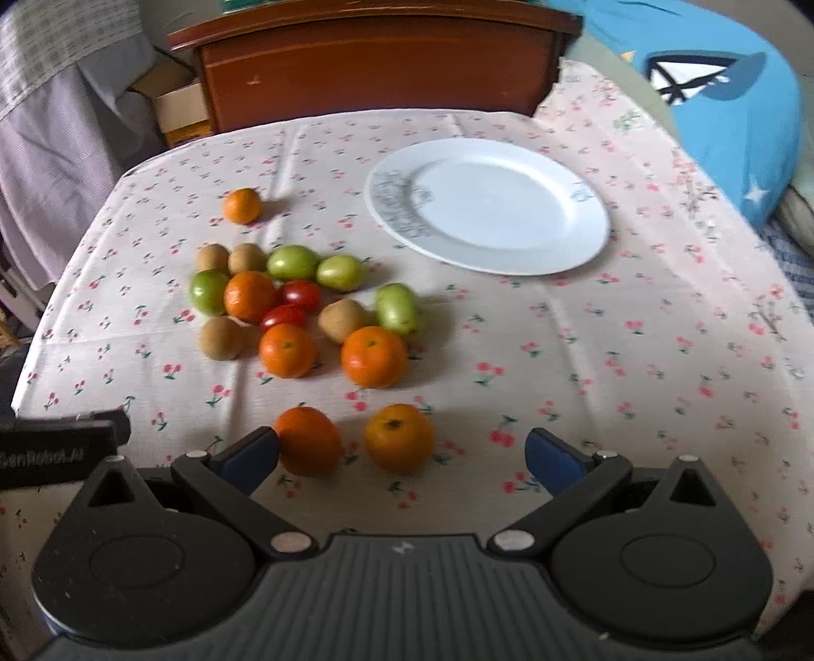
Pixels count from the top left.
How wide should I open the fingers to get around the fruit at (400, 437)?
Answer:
1.2in.
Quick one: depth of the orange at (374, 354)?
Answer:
7.3in.
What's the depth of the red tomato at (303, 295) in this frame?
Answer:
8.8in.
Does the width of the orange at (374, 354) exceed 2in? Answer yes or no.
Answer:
No.
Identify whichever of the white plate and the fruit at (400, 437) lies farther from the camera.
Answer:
The white plate.
